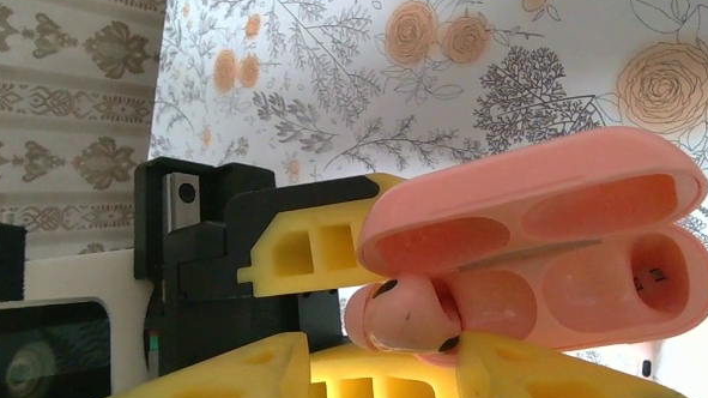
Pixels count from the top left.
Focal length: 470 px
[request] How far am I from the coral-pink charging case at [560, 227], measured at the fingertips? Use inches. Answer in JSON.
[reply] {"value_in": 1.6}
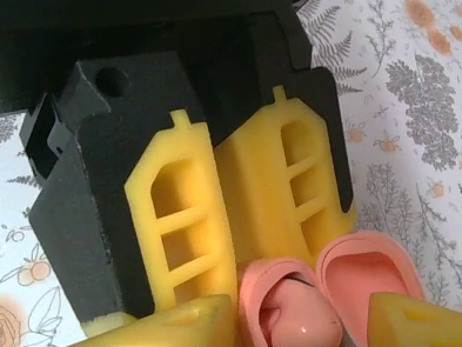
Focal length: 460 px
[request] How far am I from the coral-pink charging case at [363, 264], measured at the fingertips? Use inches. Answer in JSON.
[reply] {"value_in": 0.7}
